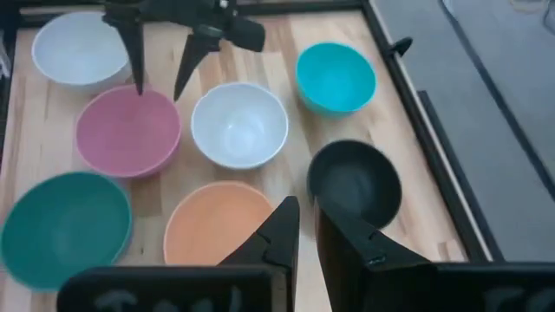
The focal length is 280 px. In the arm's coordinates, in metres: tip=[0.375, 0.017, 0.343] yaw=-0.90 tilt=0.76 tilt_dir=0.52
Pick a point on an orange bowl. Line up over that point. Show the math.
Orange bowl: at (218, 216)
Spot straight below the gripper: (253, 255)
Error right in the picture ≈ -0.055 m
Error up in the picture ≈ 0.055 m
Picture right, in the arm's axes = (cos(yaw), sin(yaw)) = (cos(-0.90), sin(-0.90)) = (0.622, -0.783)
Picture up, in the arm's axes = (-sin(yaw), cos(yaw)) = (0.783, 0.622)
Move = error right × picture right + error up × picture up = -0.055 × (0.622, -0.783) + 0.055 × (0.783, 0.622) = (0.009, 0.077) m
New position = tip + move = (0.375, 0.017) + (0.009, 0.077) = (0.384, 0.094) m
Distance to move = √(0.009² + 0.077²) = 0.078 m
Lined up to begin with (within 0.02 m)? 0.078 ≥ 0.02, so no
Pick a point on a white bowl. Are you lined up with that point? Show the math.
White bowl: at (239, 122)
Spot straight below the gripper: (253, 255)
Error right in the picture ≈ -0.032 m
Error up in the picture ≈ 0.222 m
Picture right, in the arm's axes = (cos(yaw), sin(yaw)) = (cos(-0.90), sin(-0.90)) = (0.622, -0.783)
Picture up, in the arm's axes = (-sin(yaw), cos(yaw)) = (0.783, 0.622)
Move = error right × picture right + error up × picture up = -0.032 × (0.622, -0.783) + 0.222 × (0.783, 0.622) = (0.154, 0.163) m
New position = tip + move = (0.375, 0.017) + (0.154, 0.163) = (0.529, 0.180) m
Distance to move = √(0.154² + 0.163²) = 0.224 m
Lined up (within 0.02 m)? 0.224 ≥ 0.02, so no
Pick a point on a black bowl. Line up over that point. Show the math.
Black bowl: at (353, 178)
Spot straight below the gripper: (253, 255)
Error right in the picture ≈ 0.168 m
Error up in the picture ≈ 0.127 m
Picture right, in the arm's axes = (cos(yaw), sin(yaw)) = (cos(-0.90), sin(-0.90)) = (0.622, -0.783)
Picture up, in the arm's axes = (-sin(yaw), cos(yaw)) = (0.783, 0.622)
Move = error right × picture right + error up × picture up = 0.168 × (0.622, -0.783) + 0.127 × (0.783, 0.622) = (0.204, -0.053) m
New position = tip + move = (0.375, 0.017) + (0.204, -0.053) = (0.579, -0.036) m
Distance to move = √(0.204² + (-0.053)²) = 0.211 m
Lined up to begin with (within 0.02 m)? 0.211 ≥ 0.02, so no
